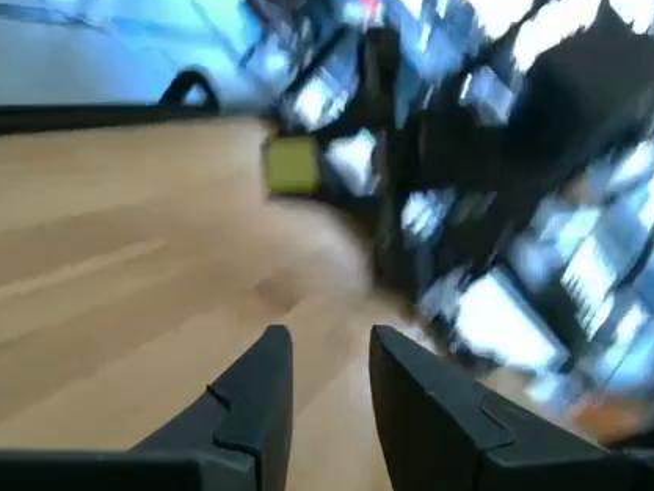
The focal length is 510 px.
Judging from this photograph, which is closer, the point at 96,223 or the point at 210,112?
the point at 96,223

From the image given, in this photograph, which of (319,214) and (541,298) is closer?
(319,214)

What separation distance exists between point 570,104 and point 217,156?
0.480 metres

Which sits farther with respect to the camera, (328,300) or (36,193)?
(328,300)

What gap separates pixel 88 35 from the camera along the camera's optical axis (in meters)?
2.070

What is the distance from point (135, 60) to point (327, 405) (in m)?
2.112

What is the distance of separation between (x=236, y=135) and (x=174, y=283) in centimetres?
32.0

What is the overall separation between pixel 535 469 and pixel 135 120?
2.044ft

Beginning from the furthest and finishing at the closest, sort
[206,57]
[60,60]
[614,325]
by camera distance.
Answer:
[206,57], [60,60], [614,325]

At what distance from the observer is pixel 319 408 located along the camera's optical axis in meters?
0.537

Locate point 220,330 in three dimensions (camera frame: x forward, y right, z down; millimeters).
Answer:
(502, -108, 85)

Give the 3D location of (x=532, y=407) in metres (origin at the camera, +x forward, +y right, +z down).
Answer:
(0.740, 0.288, 0.229)

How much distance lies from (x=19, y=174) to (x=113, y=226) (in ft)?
0.312

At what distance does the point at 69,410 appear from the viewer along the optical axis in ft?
1.154

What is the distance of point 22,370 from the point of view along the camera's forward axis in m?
0.344

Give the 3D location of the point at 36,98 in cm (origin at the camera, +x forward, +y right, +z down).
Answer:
(165.1, -99.0, -50.5)

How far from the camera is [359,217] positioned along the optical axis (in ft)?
1.157

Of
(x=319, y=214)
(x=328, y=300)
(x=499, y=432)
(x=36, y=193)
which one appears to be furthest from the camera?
(x=319, y=214)

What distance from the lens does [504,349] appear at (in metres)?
0.841

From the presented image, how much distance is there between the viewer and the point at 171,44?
2.496m

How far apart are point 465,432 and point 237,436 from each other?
2.8 centimetres

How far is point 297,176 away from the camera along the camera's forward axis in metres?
0.341

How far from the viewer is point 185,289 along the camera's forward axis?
0.502m
